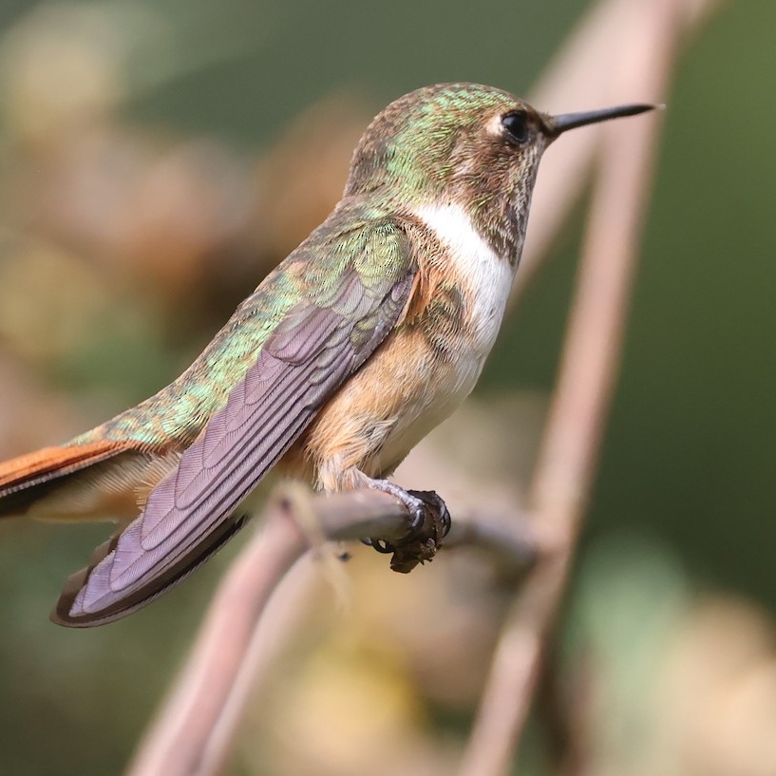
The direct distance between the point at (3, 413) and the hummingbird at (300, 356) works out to 4.2 cm.
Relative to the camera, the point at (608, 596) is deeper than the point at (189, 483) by 7.7 cm.
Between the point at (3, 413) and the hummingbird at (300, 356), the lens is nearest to the hummingbird at (300, 356).
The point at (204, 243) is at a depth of 20.5 cm.
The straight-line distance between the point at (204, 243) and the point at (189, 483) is 5.5 cm.
